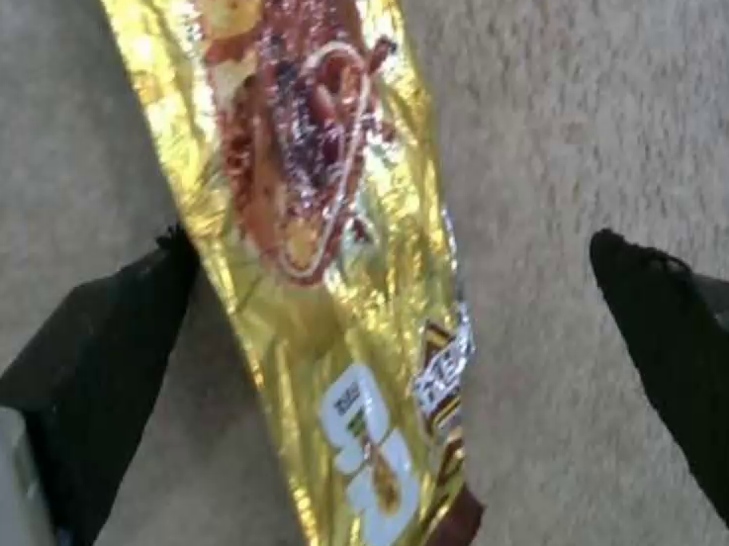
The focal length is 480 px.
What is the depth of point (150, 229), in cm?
10.6
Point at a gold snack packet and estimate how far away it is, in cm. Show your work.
Pixel: (249, 1)
Opposite edges: (194, 242), (437, 175)
Size in pixels = √((437 − 194)² + (242 − 175)²) = 252 px
Actual size ≈ 5.8 cm
Distance = focal length × actual size ÷ size in pixels = 480 × 5.8 ÷ 252 = 11.0 cm
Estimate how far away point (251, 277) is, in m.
0.102
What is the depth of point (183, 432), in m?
0.114
